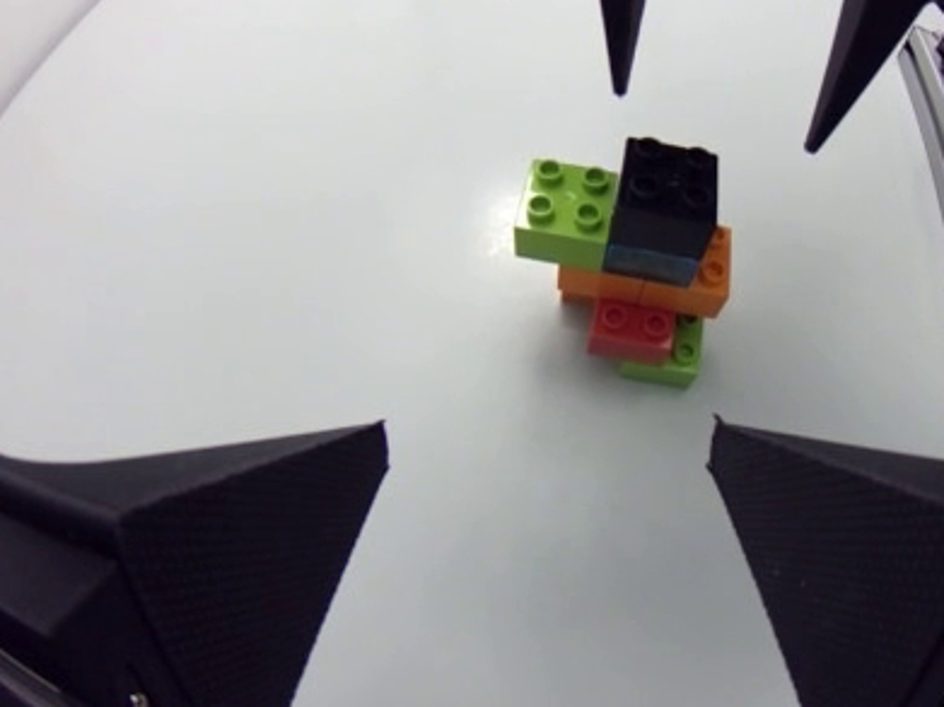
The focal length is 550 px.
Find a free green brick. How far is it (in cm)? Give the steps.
Location: (573, 191)
Opposite edges: (555, 261), (574, 164)
Span in the image = √((574 − 555)² + (261 − 164)²) = 99 px
Physical span ≈ 3.5 cm
Distance from the camera = focal length × physical span ÷ span in the image = 550 × 3.5 ÷ 99 = 19.4 cm
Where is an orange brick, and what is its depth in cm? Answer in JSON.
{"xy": [696, 300], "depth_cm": 19.4}
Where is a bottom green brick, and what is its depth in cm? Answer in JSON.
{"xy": [674, 372], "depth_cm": 21.8}
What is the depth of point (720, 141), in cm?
30.1
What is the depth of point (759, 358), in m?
0.239
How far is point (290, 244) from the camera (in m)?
0.265
